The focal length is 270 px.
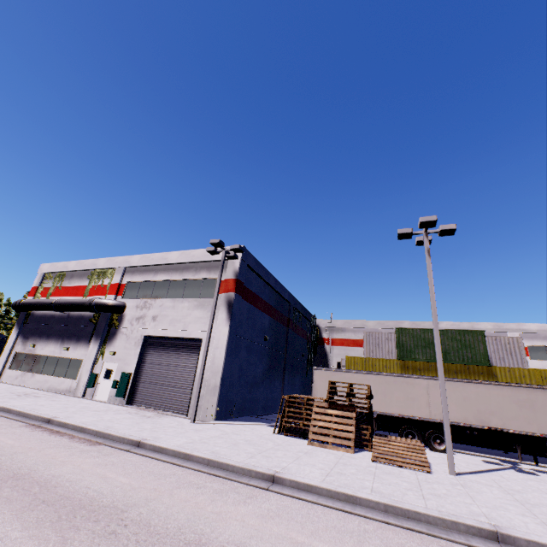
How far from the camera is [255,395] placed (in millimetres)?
20375

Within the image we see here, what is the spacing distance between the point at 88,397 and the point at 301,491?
61.1 ft

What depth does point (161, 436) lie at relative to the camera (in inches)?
411

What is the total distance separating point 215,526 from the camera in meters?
5.17

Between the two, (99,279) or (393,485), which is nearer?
(393,485)

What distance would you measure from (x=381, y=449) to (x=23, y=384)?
89.3ft

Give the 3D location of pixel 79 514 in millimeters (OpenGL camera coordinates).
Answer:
(-3581, -4466, -5059)

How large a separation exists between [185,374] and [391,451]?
1232 cm

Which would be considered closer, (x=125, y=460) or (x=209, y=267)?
(x=125, y=460)

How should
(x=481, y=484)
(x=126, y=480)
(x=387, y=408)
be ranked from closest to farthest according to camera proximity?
(x=126, y=480) → (x=481, y=484) → (x=387, y=408)

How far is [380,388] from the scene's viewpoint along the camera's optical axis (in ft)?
61.4

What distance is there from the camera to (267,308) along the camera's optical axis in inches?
911

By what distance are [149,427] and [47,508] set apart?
6924mm

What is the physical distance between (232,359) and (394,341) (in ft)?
53.3

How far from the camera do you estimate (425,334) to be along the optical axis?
74.9ft

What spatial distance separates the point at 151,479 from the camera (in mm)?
6996

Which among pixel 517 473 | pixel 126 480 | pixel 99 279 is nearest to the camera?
pixel 126 480

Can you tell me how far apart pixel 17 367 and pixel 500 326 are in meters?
47.4

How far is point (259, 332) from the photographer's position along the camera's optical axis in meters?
21.4

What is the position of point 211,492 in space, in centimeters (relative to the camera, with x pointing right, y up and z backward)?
(-150, -532, -664)

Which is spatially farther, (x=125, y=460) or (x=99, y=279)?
(x=99, y=279)

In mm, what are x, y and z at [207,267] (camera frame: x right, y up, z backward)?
(-4795, 464, -19797)

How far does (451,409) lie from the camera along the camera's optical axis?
55.4 feet
